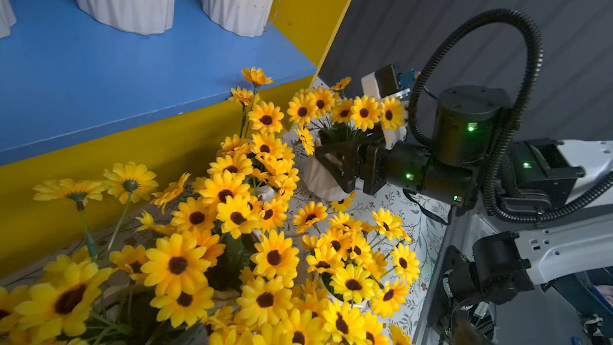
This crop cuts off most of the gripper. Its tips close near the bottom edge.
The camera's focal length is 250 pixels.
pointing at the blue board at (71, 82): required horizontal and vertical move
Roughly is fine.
Move 216 mm to the left and 70 mm up to align with the blue board at (71, 82).

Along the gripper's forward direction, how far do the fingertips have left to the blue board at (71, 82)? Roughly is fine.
Roughly 165 mm.

